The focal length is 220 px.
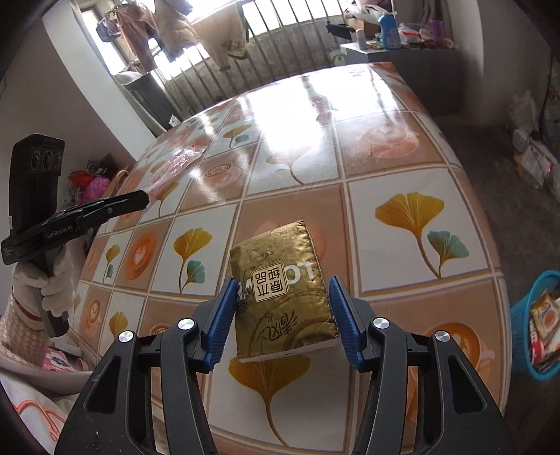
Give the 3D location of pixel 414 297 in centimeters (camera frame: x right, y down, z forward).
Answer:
(7.3, 3.8, 10.4)

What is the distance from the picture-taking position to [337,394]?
90 millimetres

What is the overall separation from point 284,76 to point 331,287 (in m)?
2.351

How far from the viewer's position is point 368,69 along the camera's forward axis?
30.3 centimetres

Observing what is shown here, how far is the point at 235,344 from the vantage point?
0.413 ft

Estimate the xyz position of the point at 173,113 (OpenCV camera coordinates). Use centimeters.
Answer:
(-96.9, -100.8, 144.7)

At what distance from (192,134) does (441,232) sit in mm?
445

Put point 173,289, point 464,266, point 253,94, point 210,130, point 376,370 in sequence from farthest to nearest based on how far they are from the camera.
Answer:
point 253,94
point 210,130
point 173,289
point 464,266
point 376,370

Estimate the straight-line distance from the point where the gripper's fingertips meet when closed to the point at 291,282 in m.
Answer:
0.025

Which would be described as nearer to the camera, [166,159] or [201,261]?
[201,261]

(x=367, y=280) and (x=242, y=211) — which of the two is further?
(x=242, y=211)

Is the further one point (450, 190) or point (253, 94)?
point (253, 94)

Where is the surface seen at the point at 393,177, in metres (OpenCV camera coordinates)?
(0.086, -0.043, 0.154)

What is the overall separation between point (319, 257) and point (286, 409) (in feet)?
0.333

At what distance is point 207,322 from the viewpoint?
7.7 centimetres

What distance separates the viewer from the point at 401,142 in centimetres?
17.1

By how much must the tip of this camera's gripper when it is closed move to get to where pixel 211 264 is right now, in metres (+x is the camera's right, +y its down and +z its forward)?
(-0.064, -0.009, 0.043)

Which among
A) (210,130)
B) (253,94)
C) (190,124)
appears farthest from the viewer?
(190,124)

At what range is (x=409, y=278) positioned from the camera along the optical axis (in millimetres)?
111

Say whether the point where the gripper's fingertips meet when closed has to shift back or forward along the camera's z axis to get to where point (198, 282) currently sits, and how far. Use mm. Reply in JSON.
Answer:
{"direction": "forward", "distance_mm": 37}

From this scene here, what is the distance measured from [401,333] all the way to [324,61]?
2.370m

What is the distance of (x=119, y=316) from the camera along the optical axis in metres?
0.177

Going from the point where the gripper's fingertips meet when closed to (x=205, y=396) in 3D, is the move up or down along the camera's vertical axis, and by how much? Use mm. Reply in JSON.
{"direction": "down", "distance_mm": 78}

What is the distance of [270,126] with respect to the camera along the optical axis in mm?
272

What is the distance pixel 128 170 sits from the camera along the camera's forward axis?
1027 mm

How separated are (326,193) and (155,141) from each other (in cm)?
58.2

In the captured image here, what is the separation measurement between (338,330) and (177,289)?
146mm
